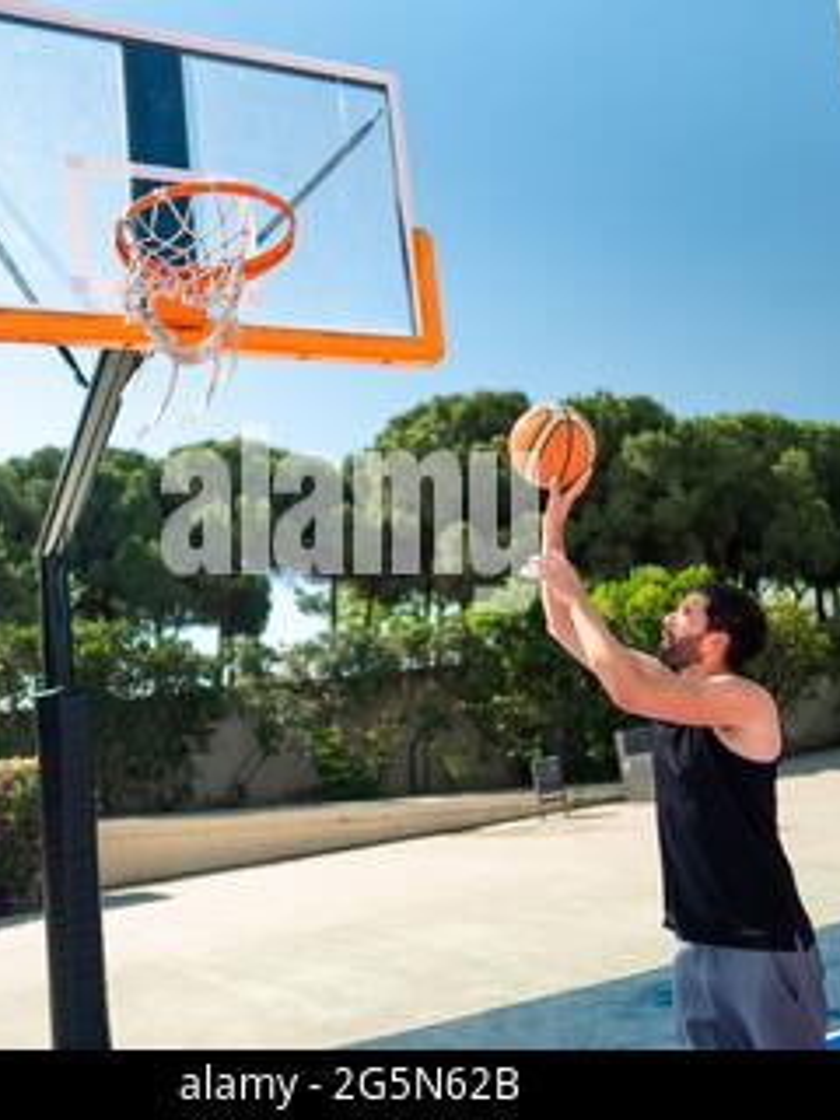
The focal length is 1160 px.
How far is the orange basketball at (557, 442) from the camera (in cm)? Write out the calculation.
Endpoints: (551, 401), (551, 490)
Physical size ≈ 28.9 cm
Size in pixels = 490 - 401 = 89 px
Depth = focal length × physical size / size in pixels = 1160 × 28.9 / 89 = 376.7 cm
